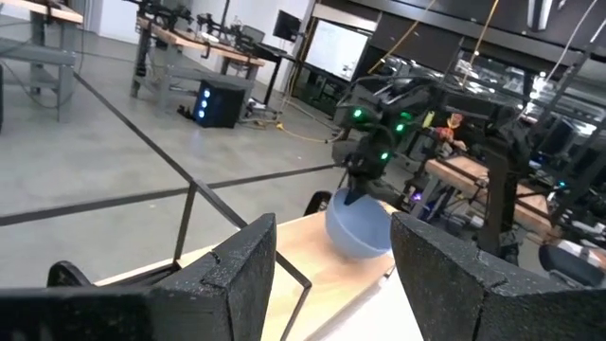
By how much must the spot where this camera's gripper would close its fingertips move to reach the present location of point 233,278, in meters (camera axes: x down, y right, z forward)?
(0.002, -0.025, -0.047)

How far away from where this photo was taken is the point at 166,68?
2.99 metres

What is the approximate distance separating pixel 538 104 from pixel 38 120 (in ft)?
16.98

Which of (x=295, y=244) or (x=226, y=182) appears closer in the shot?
(x=295, y=244)

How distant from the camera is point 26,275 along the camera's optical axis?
3.890 ft

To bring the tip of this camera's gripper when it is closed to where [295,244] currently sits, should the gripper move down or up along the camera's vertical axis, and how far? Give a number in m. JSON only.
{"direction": "down", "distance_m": 0.114}

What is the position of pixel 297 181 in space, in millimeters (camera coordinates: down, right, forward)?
(77, -79, 2969)

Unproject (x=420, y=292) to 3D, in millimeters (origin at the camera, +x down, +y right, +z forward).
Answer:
(33, 31, 84)

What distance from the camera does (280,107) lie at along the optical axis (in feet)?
16.15

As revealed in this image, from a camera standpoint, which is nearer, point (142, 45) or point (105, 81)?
point (142, 45)

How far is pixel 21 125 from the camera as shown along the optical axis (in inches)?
82.15

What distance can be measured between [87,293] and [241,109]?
3.62 m

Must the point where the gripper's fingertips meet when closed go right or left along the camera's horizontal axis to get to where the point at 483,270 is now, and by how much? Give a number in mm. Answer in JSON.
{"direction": "right", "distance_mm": 28}

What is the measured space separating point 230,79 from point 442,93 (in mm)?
3301

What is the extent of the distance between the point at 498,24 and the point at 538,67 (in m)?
0.74

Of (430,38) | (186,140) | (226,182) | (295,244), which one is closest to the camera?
(295,244)

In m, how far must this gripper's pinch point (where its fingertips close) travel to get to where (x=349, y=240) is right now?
0.48

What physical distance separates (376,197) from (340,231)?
0.312 feet

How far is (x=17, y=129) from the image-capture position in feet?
6.69

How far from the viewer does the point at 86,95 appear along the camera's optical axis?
9.665ft

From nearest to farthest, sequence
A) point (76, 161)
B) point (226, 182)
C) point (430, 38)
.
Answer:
1. point (76, 161)
2. point (226, 182)
3. point (430, 38)

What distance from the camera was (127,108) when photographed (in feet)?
9.93

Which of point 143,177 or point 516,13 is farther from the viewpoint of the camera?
point 516,13

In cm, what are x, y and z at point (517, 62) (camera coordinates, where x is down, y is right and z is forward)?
(-140.9, 270.0, 387.2)

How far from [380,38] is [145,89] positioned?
3.31m

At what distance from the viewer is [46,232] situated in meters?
1.39

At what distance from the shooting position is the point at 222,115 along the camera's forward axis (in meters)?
3.35
